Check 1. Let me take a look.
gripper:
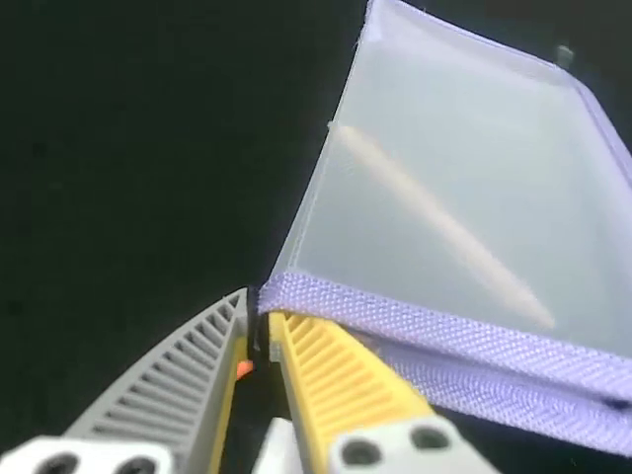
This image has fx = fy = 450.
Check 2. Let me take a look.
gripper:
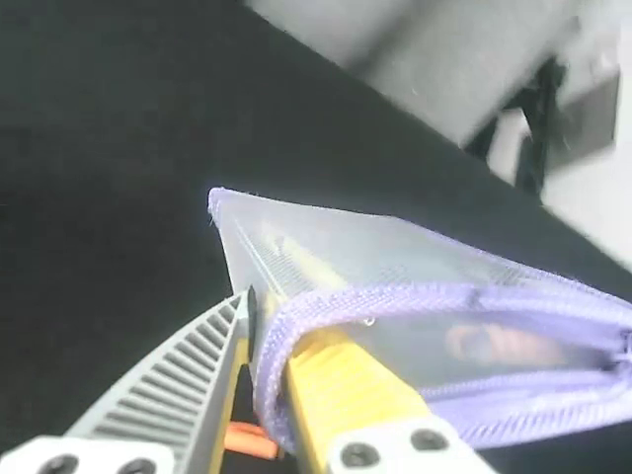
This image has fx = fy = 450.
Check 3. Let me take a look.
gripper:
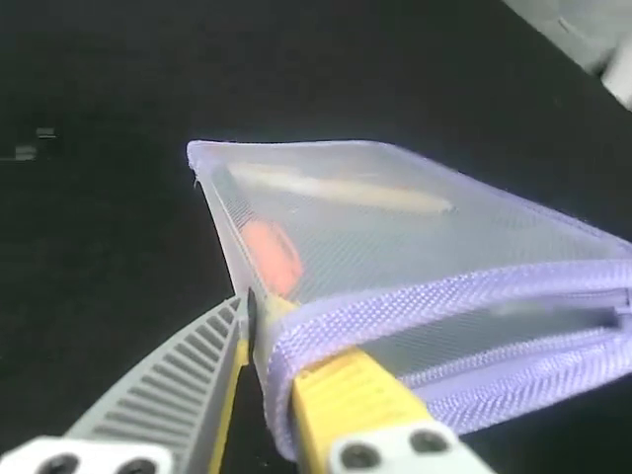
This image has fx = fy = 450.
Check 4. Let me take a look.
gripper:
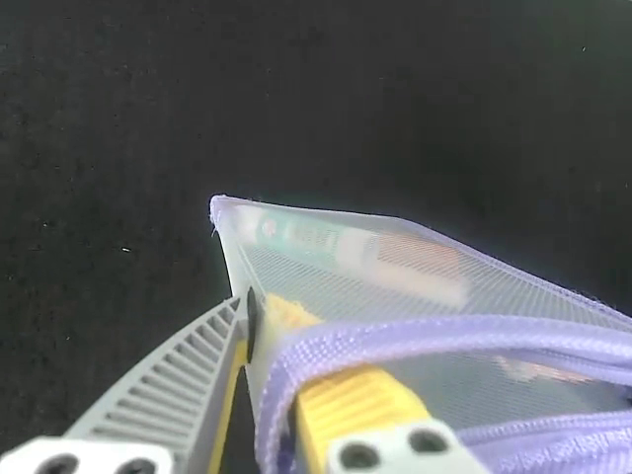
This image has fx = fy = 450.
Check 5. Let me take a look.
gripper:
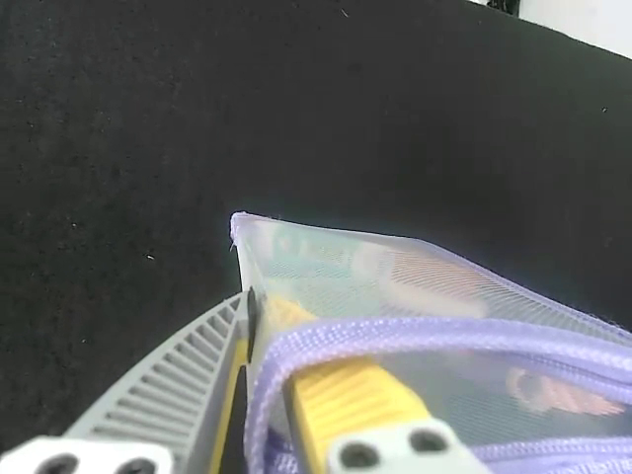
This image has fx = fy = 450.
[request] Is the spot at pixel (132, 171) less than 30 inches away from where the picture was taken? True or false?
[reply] True
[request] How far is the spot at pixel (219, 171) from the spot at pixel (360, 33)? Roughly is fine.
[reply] 6 inches
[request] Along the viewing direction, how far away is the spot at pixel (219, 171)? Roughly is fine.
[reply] 11 inches
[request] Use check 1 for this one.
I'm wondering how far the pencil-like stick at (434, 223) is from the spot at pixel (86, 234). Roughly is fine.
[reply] 6 inches
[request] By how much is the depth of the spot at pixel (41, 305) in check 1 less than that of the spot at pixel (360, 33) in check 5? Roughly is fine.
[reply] 6 inches
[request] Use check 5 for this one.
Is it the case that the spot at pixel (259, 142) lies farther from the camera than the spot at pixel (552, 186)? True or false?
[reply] False
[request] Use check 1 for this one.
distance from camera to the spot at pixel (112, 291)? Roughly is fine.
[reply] 7 inches
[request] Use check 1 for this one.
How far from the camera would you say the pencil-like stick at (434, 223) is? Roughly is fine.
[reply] 8 inches
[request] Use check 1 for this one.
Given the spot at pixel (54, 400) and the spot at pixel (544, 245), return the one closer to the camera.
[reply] The spot at pixel (54, 400)
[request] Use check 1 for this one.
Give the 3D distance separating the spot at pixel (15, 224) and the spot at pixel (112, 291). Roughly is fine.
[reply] 2 inches
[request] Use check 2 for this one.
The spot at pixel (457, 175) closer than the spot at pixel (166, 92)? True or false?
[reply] False
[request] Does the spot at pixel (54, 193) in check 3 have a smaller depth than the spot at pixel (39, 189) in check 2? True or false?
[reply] True
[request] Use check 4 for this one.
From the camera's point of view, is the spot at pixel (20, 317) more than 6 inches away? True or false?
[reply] True
